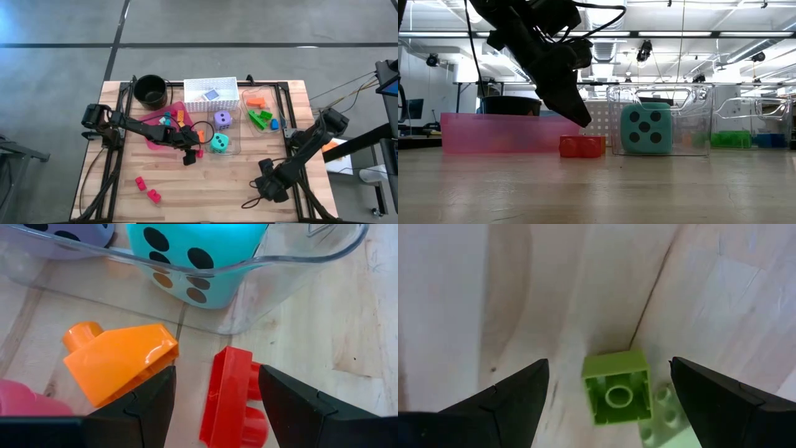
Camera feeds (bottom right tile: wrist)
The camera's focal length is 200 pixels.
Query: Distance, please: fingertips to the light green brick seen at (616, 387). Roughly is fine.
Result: 14 millimeters
